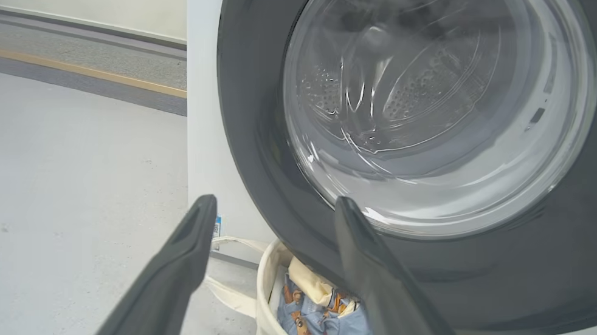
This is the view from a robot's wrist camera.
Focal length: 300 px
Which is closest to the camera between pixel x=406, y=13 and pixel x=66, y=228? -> pixel x=406, y=13
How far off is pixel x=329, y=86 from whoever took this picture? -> 44.5 centimeters
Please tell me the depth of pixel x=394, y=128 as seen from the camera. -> 47.8 centimeters
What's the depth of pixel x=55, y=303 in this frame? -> 54.3 centimeters
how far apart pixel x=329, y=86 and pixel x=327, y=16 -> 9.6 centimeters
